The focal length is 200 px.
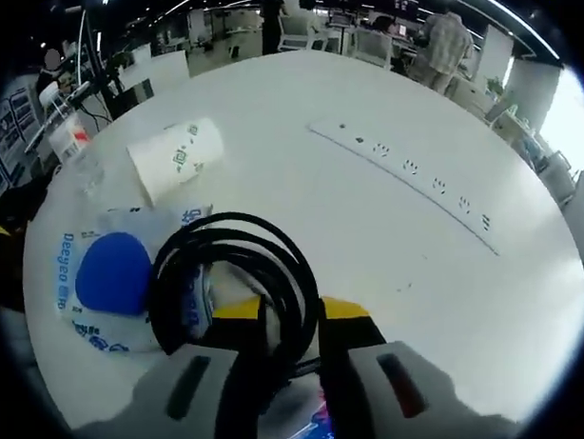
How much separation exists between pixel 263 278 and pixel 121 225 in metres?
0.139

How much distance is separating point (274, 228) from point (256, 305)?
5.2cm

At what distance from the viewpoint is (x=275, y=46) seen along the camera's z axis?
7.343ft

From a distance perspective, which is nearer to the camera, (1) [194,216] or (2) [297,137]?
(1) [194,216]

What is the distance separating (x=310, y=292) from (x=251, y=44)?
446.9 cm

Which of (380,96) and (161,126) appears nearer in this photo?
(161,126)

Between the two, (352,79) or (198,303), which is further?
(352,79)

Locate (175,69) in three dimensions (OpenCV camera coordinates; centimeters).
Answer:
(-102.4, -130.1, 116.8)

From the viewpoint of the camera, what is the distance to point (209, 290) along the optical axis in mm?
120

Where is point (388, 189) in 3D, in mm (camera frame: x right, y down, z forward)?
(94, -28, 179)

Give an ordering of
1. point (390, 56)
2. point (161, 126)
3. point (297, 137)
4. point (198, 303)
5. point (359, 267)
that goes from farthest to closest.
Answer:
point (390, 56) → point (161, 126) → point (297, 137) → point (359, 267) → point (198, 303)

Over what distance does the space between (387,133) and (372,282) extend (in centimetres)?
20.9

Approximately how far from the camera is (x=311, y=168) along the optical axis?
0.191 m

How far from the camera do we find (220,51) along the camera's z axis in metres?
3.321

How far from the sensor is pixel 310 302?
0.109 meters

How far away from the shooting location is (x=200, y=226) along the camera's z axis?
12.7 cm

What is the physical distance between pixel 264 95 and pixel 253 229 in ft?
0.867

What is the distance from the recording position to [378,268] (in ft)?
0.443

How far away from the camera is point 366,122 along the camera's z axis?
0.827 feet

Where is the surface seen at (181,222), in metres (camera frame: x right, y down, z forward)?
(-0.085, 0.003, 0.137)

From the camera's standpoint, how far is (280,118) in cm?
24.7

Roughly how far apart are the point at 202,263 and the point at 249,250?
0.033 metres

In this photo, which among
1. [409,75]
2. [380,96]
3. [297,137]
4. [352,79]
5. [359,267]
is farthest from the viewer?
[409,75]
